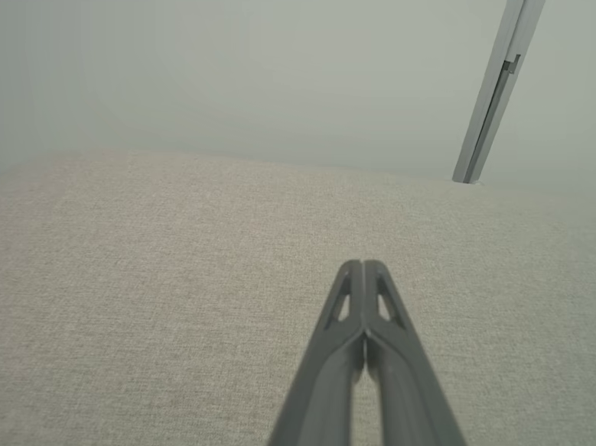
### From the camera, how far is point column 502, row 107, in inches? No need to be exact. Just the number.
28

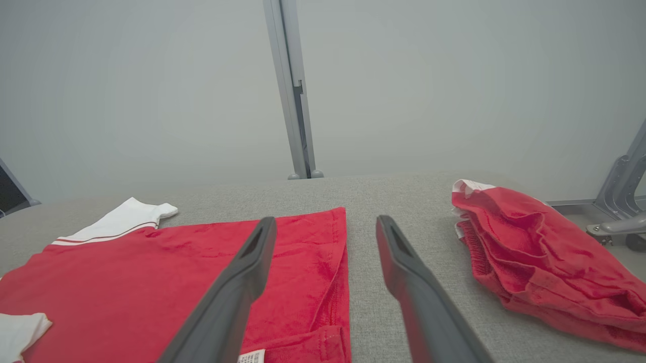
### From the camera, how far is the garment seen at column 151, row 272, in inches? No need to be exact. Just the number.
11

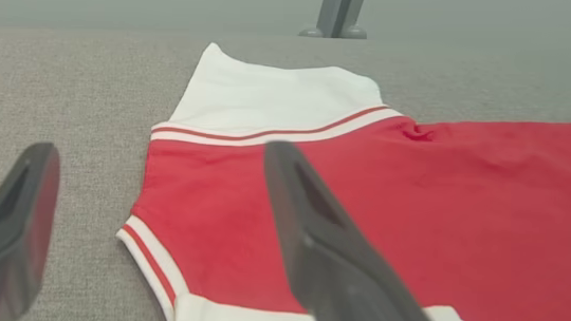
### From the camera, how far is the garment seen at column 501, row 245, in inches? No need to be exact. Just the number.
12

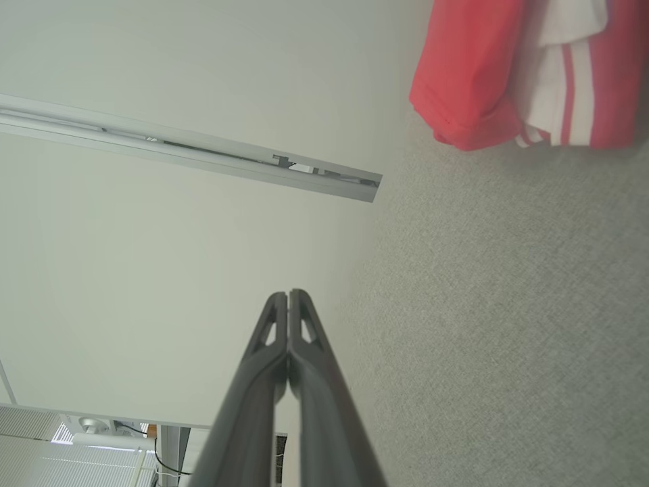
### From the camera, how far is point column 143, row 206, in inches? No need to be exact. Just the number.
29

